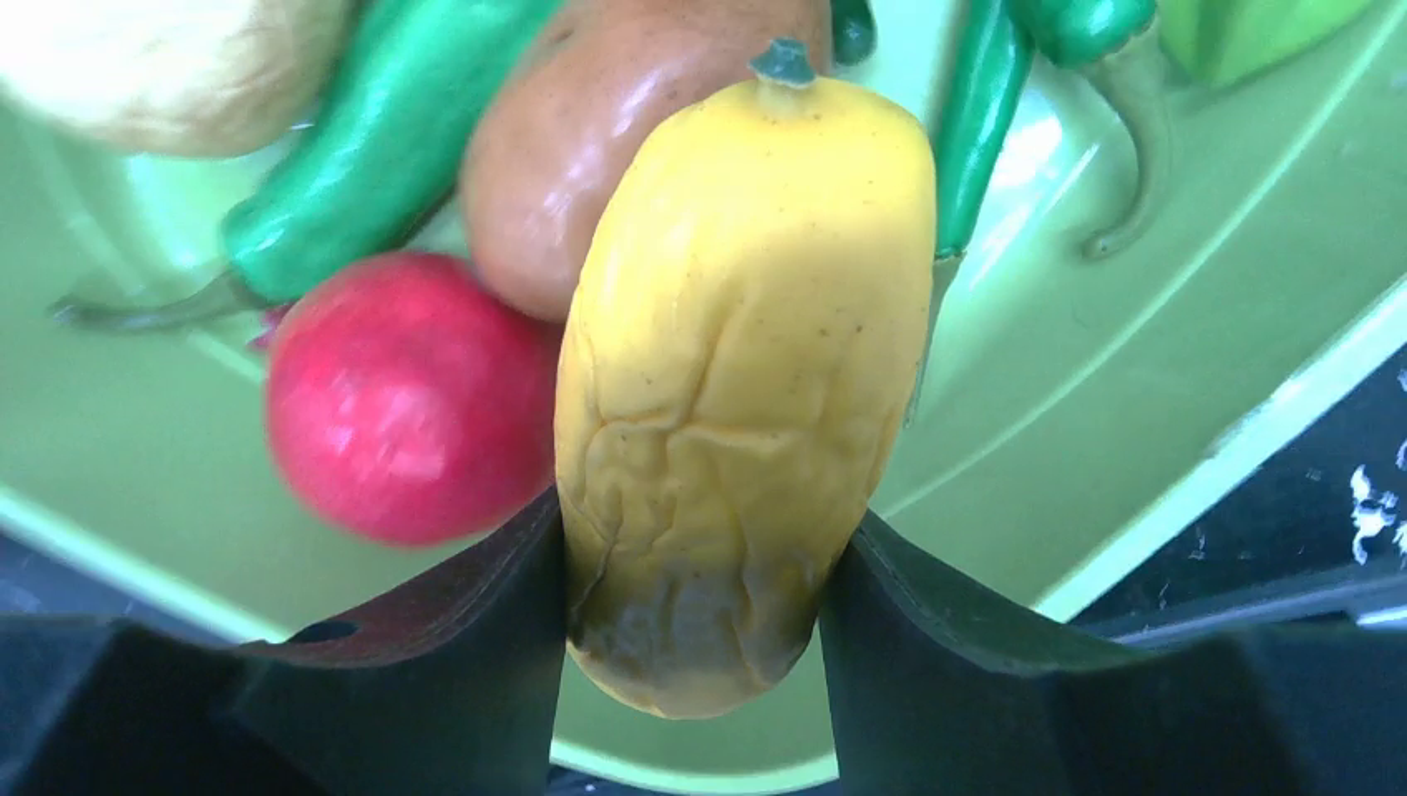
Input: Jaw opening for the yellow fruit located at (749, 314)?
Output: approx. 4.6 cm
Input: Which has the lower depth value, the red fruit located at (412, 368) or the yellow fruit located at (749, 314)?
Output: the yellow fruit
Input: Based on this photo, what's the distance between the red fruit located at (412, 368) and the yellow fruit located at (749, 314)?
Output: approx. 8.4 cm
